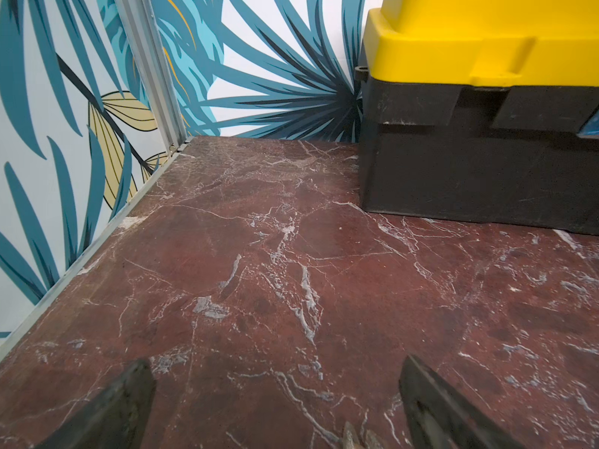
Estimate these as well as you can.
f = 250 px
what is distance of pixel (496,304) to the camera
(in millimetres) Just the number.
221
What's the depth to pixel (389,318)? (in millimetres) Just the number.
208
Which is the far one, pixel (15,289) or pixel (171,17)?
pixel (171,17)
